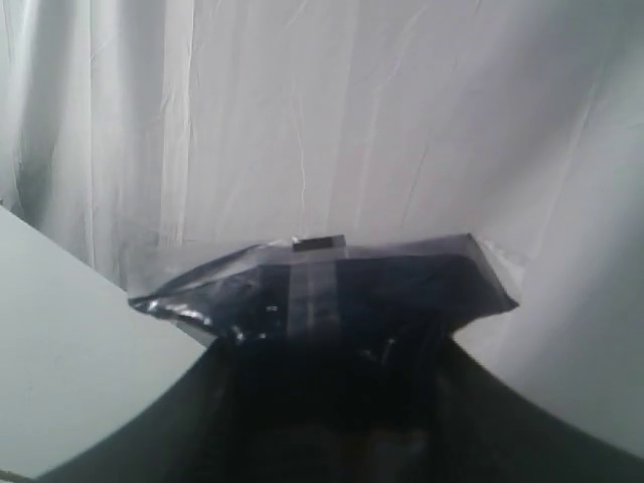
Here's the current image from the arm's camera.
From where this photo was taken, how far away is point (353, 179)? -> Somewhere near 602 mm.
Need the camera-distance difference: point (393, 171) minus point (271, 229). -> Something like -137 mm.
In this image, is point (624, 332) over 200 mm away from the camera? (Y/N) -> Y
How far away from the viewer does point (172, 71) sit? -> 724 mm.
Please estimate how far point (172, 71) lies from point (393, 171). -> approx 373 mm
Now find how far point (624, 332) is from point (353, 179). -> About 317 mm apart.
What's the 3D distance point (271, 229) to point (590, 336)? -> Straight line: 410 mm.
